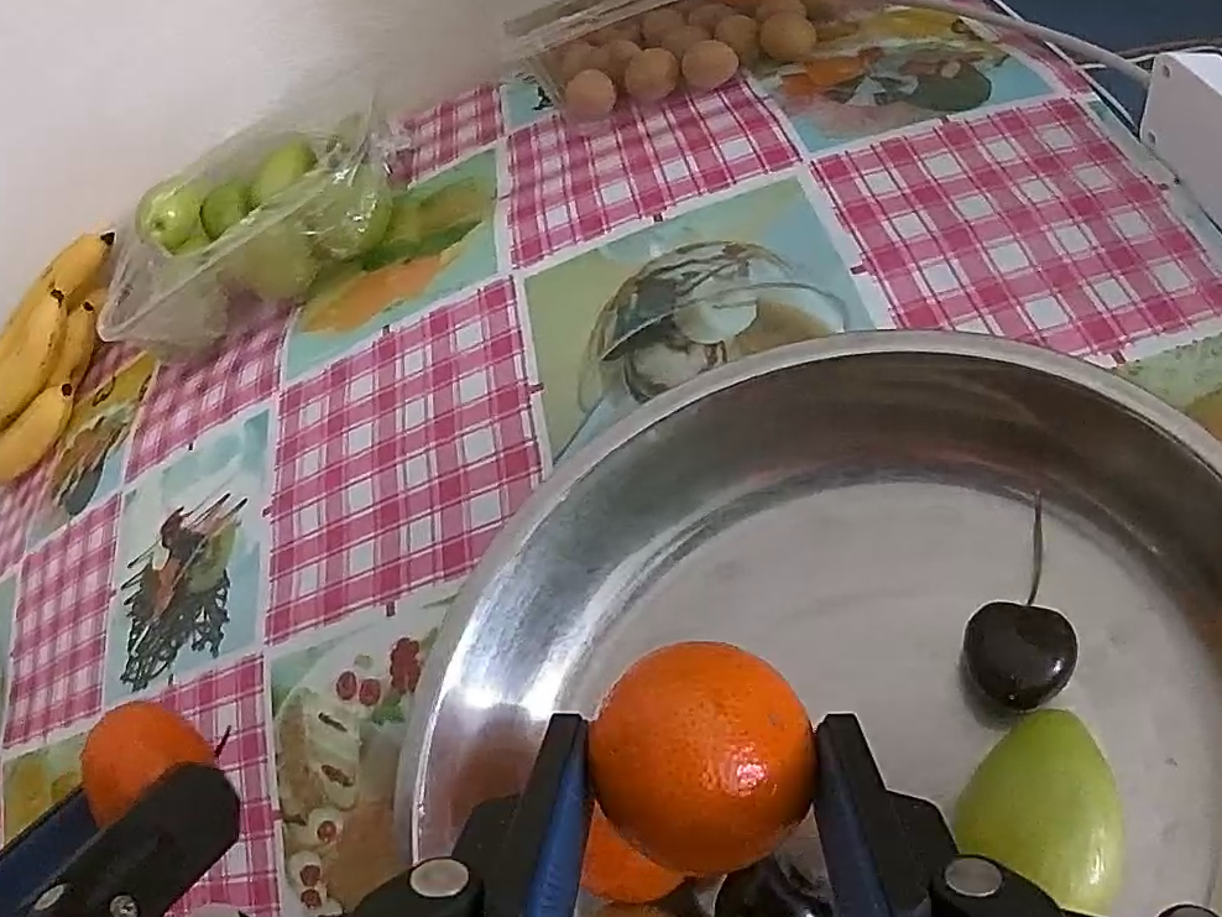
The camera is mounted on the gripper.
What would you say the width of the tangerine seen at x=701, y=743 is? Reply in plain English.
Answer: 1.4 inches or so.
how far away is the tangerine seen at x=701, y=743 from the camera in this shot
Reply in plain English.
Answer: Its depth is about 4.1 inches.
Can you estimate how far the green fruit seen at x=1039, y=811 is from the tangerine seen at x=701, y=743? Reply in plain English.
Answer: Roughly 3.1 inches.
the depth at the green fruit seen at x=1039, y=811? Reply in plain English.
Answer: Roughly 5.3 inches from the viewpoint.
